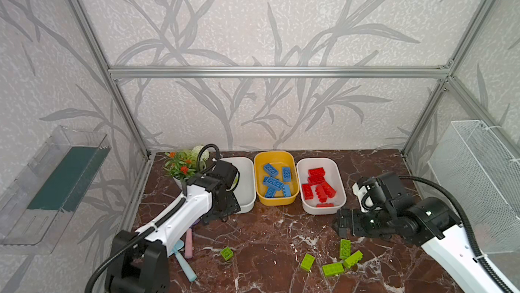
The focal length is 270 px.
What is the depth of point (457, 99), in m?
0.92
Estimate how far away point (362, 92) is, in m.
1.05
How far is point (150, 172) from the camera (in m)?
1.17
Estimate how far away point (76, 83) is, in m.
0.84
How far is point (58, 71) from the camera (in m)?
0.76
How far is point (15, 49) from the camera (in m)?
0.63
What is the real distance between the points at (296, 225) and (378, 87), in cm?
60.3
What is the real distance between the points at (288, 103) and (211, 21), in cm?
39.8
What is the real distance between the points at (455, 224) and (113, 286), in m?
0.60
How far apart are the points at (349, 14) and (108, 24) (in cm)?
74.7
